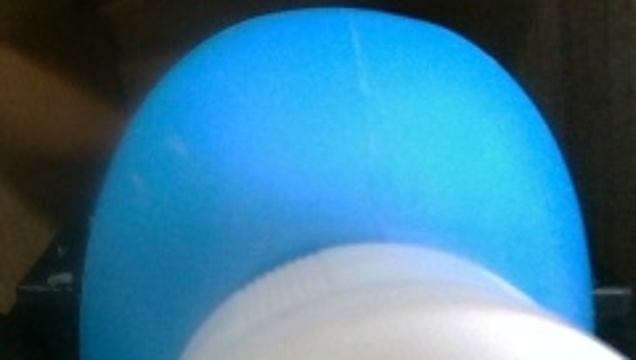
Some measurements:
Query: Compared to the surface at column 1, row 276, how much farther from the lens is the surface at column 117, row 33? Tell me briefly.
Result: Roughly 11.3 cm.
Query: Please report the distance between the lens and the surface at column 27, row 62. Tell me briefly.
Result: Estimated at 12.0 cm.
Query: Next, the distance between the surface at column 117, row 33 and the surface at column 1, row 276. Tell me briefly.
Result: 13.3 cm or so.
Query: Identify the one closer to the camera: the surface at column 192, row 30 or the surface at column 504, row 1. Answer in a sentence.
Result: The nearer one is the surface at column 504, row 1.
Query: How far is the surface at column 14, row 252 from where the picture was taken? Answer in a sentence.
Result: That's 9.0 cm.
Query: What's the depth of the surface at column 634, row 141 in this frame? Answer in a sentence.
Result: The camera is 8.3 cm from the surface at column 634, row 141.
